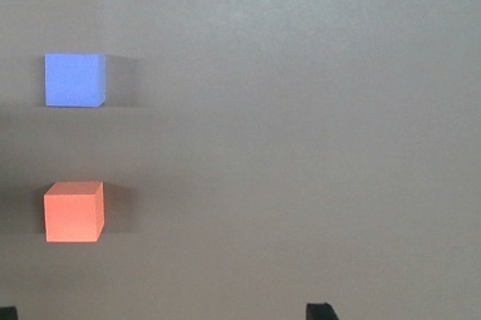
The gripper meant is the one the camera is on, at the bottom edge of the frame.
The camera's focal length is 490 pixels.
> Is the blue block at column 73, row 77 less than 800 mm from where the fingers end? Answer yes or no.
yes
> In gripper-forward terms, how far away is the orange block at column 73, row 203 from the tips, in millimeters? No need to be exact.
419 mm
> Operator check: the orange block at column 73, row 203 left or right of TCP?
left
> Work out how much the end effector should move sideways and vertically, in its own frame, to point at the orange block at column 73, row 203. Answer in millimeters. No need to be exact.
left by 132 mm, down by 71 mm
